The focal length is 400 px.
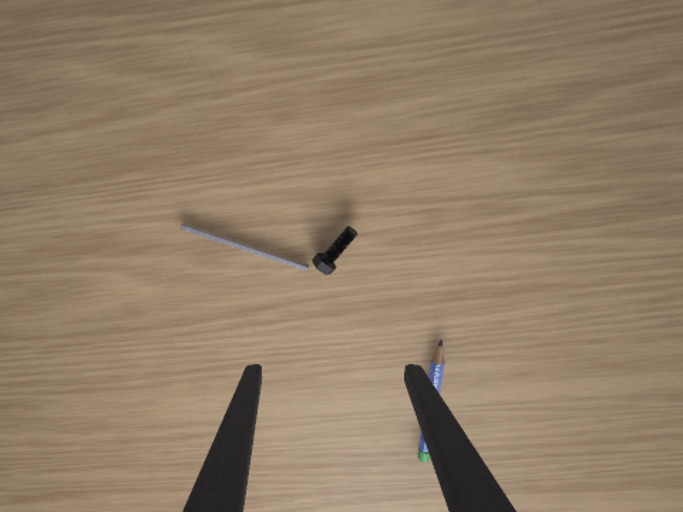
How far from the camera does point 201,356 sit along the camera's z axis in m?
0.26

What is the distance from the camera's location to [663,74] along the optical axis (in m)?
0.21

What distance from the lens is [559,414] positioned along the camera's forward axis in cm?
29.3

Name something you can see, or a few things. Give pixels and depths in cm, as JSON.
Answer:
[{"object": "pencil", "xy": [437, 379], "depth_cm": 26.6}, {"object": "bolt", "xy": [333, 252], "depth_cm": 22.5}]

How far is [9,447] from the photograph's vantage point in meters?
0.29

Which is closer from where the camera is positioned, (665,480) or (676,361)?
(676,361)

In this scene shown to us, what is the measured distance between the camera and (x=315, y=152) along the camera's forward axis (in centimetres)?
21.2

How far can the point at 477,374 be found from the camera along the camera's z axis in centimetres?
27.6

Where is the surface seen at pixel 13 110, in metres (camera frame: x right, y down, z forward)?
(-0.171, -0.076, 0.194)

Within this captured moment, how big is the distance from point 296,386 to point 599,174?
217 millimetres

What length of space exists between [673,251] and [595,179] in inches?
2.61

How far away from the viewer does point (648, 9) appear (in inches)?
7.63

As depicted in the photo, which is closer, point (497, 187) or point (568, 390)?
point (497, 187)

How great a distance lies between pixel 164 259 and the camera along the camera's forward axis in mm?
233

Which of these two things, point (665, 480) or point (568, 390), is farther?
point (665, 480)

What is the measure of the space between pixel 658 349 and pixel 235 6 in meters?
0.31

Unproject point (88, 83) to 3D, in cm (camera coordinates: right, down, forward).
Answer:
(-12.7, -8.7, 19.2)

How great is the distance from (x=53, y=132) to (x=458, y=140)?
0.21 m
